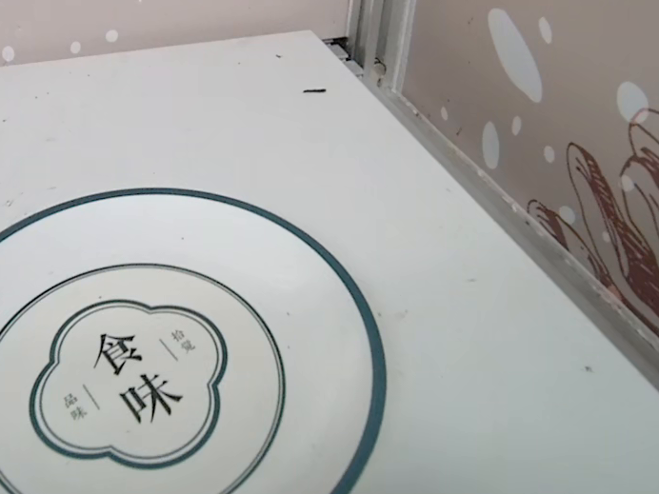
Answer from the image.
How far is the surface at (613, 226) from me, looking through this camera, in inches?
14.9
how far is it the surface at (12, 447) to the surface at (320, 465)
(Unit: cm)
11.0
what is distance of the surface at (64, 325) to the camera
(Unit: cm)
26.4
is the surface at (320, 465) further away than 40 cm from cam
No.
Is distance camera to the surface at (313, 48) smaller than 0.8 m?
Yes.
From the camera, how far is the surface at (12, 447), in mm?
222
